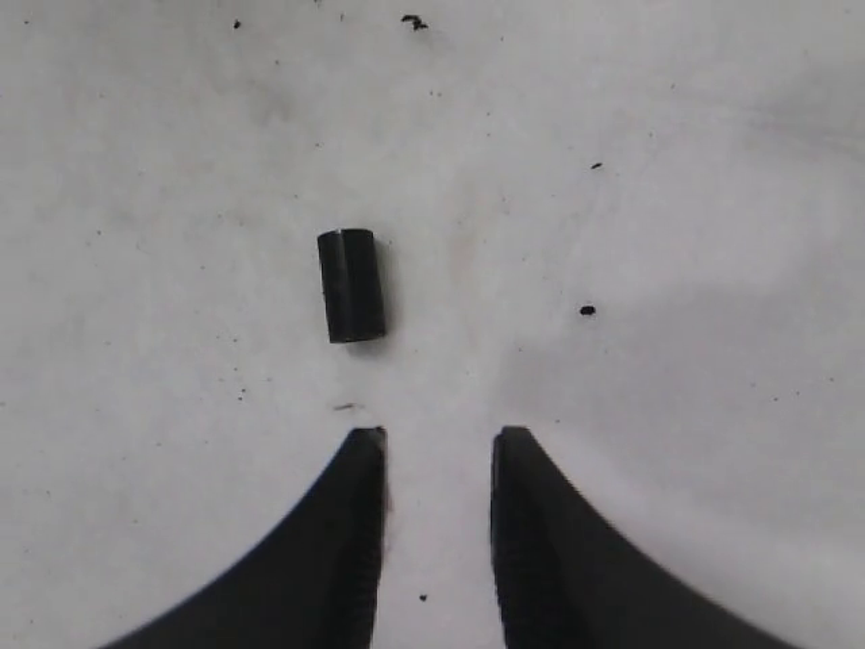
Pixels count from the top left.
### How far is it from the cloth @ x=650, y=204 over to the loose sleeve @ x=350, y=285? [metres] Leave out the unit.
0.096

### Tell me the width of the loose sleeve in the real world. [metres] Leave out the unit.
0.017

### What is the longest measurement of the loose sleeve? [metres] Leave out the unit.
0.035

